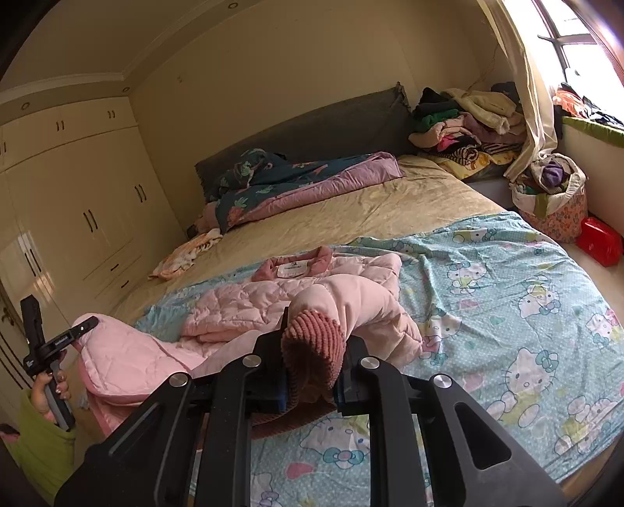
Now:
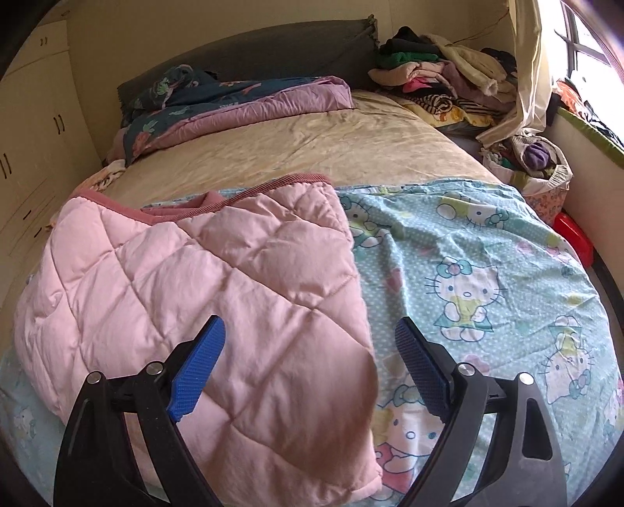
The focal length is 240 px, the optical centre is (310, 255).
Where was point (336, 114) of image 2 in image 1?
[390, 185]
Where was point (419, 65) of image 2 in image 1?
[445, 124]
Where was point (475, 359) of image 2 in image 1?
[468, 300]
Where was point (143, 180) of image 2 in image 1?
[250, 244]
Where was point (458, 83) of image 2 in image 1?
[478, 130]
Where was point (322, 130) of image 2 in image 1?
[382, 200]
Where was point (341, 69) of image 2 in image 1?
[387, 138]
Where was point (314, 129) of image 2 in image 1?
[376, 200]
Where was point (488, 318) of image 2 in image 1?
[478, 284]
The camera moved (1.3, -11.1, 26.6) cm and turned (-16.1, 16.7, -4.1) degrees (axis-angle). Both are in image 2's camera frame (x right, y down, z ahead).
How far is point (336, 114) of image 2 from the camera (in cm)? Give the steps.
Match in image 1: (390, 185)
Lens distortion: too large to triangulate
Depth ≈ 81.5 cm
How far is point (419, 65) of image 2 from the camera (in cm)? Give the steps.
Match in image 1: (445, 124)
Lens distortion: too large to triangulate
Depth ≈ 89.4 cm
